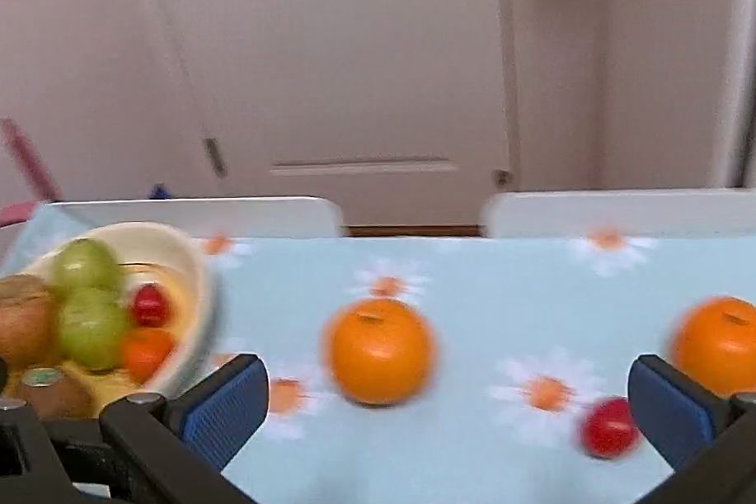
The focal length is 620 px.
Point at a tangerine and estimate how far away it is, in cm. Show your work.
Location: (378, 348)
Opposite edges: (356, 303), (405, 400)
Size in the image = √((405 − 356)² + (400 − 303)²) = 109 px
Physical size ≈ 5.9 cm
Depth = focal length × physical size / size in the image = 620 × 5.9 / 109 = 33.6 cm
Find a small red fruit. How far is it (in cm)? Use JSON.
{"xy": [607, 433], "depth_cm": 28.1}
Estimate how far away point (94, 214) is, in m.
0.457
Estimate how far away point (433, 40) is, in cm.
125.4
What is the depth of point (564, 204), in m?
0.404
